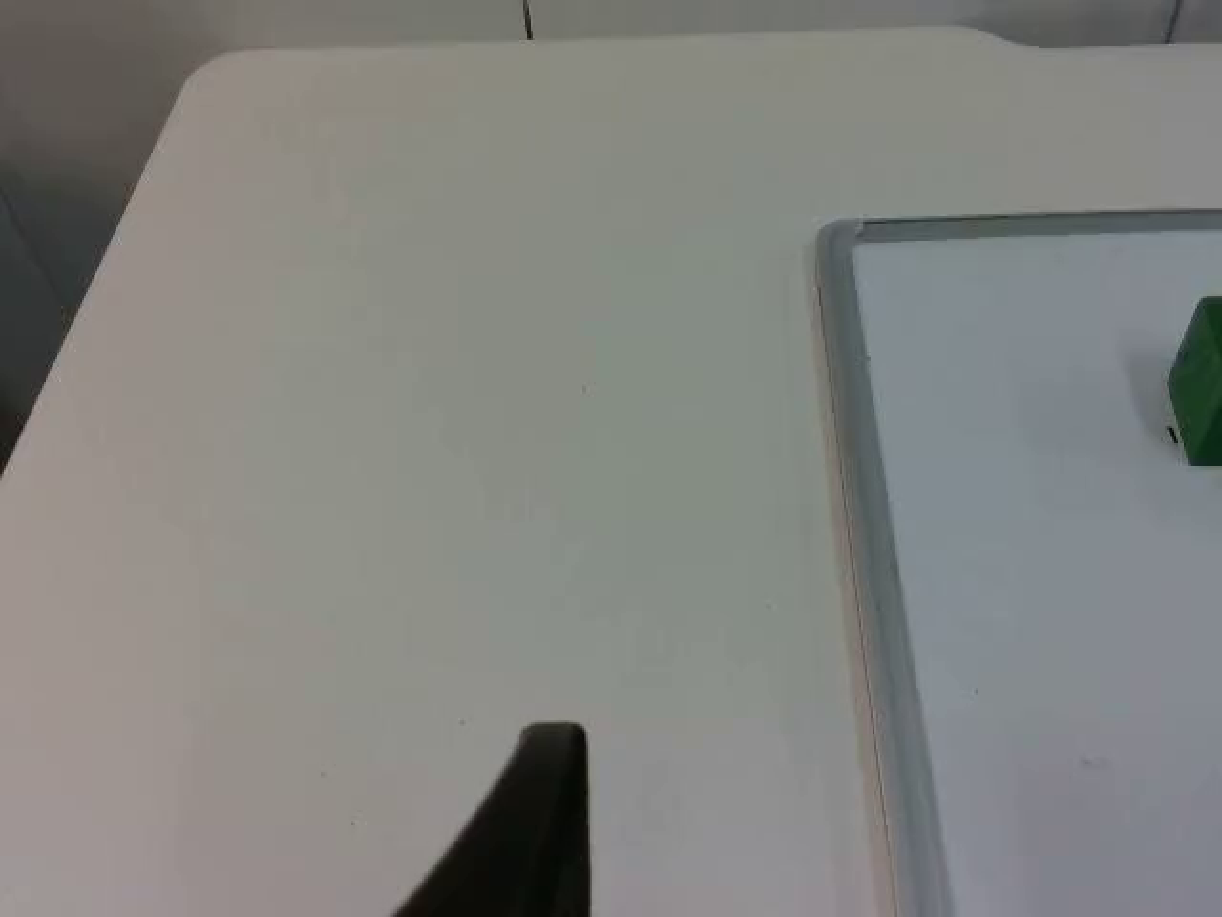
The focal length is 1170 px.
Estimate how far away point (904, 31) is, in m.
0.723
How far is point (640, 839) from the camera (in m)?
0.395
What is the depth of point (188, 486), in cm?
50.8
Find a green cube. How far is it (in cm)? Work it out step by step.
Location: (1194, 383)
Edge pixels: (1195, 310), (1195, 465)
Span in the image = 465 - 310 = 155 px
Real span: about 6.2 cm
Depth = focal length * real span / span in the image = 1170 * 6.2 / 155 = 46.8 cm
